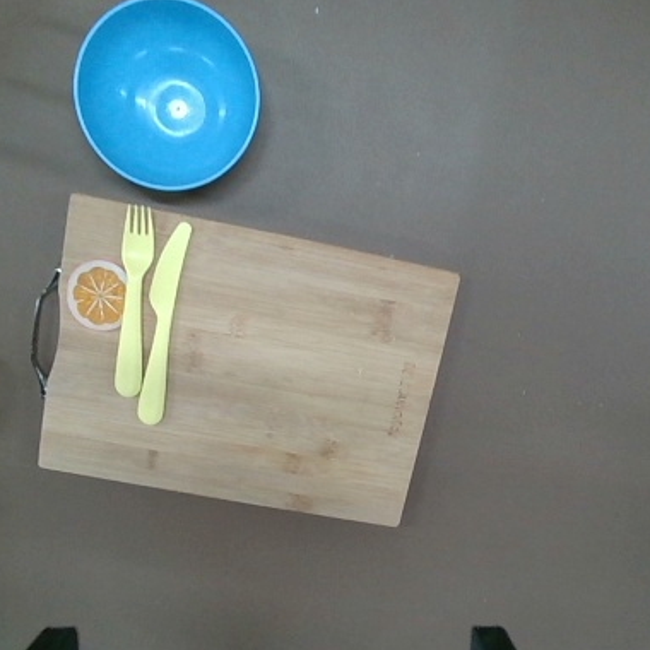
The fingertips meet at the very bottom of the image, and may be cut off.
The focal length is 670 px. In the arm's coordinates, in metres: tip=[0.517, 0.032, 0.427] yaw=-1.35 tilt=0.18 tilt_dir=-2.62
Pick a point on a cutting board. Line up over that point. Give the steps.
Cutting board: at (307, 349)
Going straight down, the gripper lands at: (279, 337)
Offset right in the picture ≈ 0.024 m
Offset up in the picture ≈ -0.012 m
Picture right, in the arm's axes = (cos(yaw), sin(yaw)) = (cos(-1.35), sin(-1.35)) = (0.219, -0.976)
Picture up, in the arm's axes = (-sin(yaw), cos(yaw)) = (0.976, 0.219)
Move = offset right × picture right + offset up × picture up = 0.024 × (0.219, -0.976) + (-0.012) × (0.976, 0.219) = (-0.006, -0.026) m
Goal = tip + move = (0.517, 0.032) + (-0.006, -0.026) = (0.511, 0.006) m
Length of the move = √((-0.006)² + (-0.026)²) = 0.027 m
Already lined up (within 0.02 m)? 0.027 ≥ 0.02, so no
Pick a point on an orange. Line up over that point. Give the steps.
Orange: at (98, 281)
Going straight down, the gripper lands at: (279, 337)
Offset right in the picture ≈ -0.148 m
Offset up in the picture ≈ 0.053 m
Picture right, in the arm's axes = (cos(yaw), sin(yaw)) = (cos(-1.35), sin(-1.35)) = (0.219, -0.976)
Picture up, in the arm's axes = (-sin(yaw), cos(yaw)) = (0.976, 0.219)
Move = offset right × picture right + offset up × picture up = -0.148 × (0.219, -0.976) + 0.053 × (0.976, 0.219) = (0.019, 0.156) m
Goal = tip + move = (0.517, 0.032) + (0.019, 0.156) = (0.536, 0.188) m
Length of the move = √(0.019² + 0.156²) = 0.157 m
Already lined up (within 0.02 m)? 0.157 ≥ 0.02, so no
